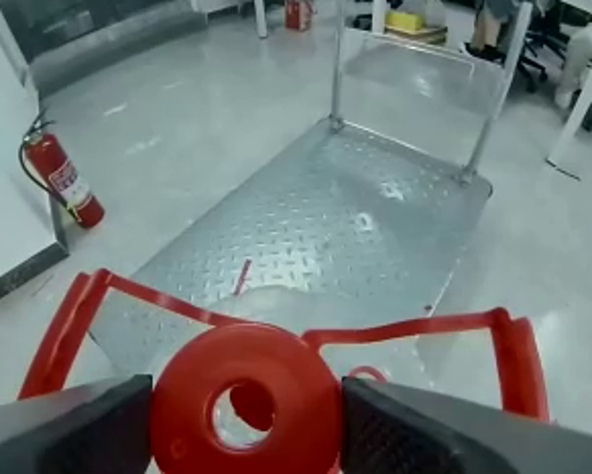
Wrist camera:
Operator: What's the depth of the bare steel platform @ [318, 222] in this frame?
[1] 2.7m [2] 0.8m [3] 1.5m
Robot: 2
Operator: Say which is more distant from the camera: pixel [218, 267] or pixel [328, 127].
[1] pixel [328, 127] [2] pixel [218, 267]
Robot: 1
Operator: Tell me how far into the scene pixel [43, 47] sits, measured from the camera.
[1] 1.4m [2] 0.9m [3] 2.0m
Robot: 3
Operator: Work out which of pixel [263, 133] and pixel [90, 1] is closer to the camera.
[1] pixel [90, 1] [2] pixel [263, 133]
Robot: 2
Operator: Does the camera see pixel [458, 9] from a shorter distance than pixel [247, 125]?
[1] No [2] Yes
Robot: 1
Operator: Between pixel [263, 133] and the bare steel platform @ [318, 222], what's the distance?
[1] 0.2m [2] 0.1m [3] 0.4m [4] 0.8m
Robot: 4
